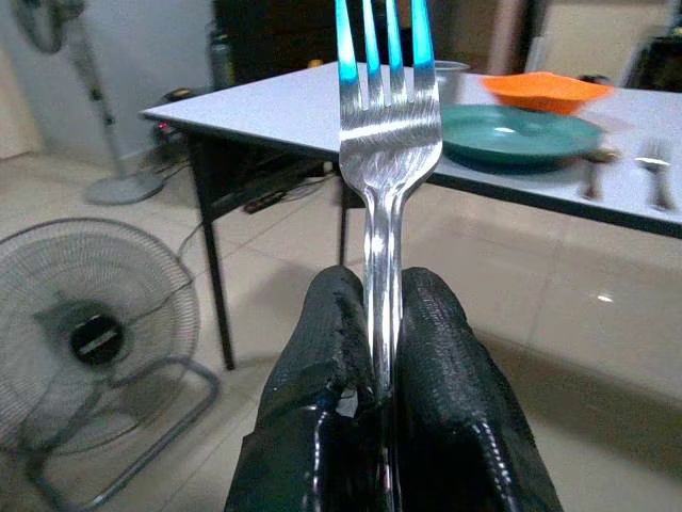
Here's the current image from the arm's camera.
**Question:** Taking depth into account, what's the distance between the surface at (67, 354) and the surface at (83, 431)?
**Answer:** Roughly 0.167 metres.

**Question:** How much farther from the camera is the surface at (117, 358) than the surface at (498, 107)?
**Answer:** The surface at (117, 358) is 0.199 metres farther back.

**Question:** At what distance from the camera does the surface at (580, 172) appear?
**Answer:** Roughly 0.498 metres from the viewpoint.

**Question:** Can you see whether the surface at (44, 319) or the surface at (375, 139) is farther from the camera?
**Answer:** That would be the surface at (44, 319).

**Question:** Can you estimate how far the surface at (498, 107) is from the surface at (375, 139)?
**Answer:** Around 0.583 metres.

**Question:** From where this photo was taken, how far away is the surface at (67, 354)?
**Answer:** About 0.779 metres from the camera.

